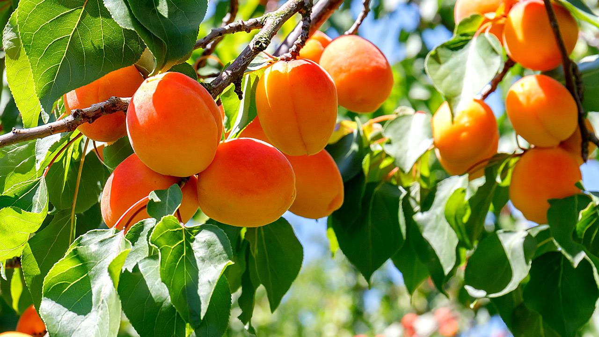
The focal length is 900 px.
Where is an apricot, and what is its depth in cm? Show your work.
Pixel: (173, 125)
Opposite edges: (156, 76), (192, 174)
Apparent size = √((192 - 156)² + (174 - 76)²) = 104 px
Actual size ≈ 4.8 cm
Distance from the camera = focal length × actual size / apparent size = 900 × 4.8 / 104 = 41.5 cm
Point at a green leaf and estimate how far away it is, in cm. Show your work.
Pixel: (191, 264)
Opposite edges: (174, 217), (197, 326)
Apparent size = √((197 - 174)² + (326 - 217)²) = 111 px
Actual size ≈ 4.8 cm
Distance from the camera = focal length × actual size / apparent size = 900 × 4.8 / 111 = 38.9 cm
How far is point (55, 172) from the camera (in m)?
0.504
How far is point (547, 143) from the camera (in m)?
0.596
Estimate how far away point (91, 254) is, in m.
0.400
